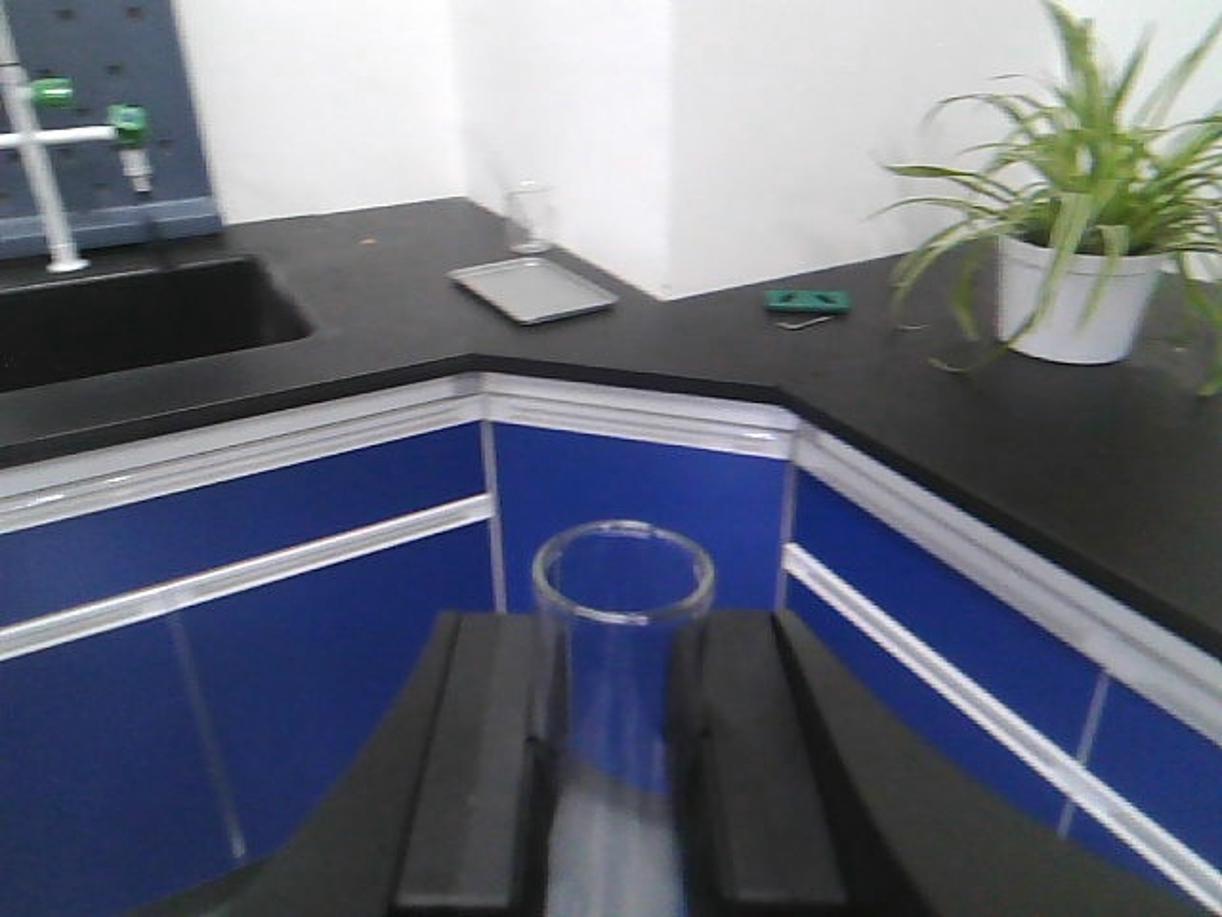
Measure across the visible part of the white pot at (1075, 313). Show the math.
Actual size ≈ 12.3 cm
Endpoints: (1070, 361), (1082, 254)
Size in the image = √((1082 − 1070)² + (361 − 254)²) = 108 px
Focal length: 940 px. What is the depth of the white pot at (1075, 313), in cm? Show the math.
Depth = focal length × actual size / size in the image = 940 × 12.3 / 108 = 107.1 cm
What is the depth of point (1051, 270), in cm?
88.8
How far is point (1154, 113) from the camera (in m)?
0.98
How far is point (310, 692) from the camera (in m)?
1.20
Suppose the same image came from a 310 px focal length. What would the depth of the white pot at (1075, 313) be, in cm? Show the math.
Depth = focal length × actual size / size in the image = 310 × 12.3 / 108 = 35.3 cm
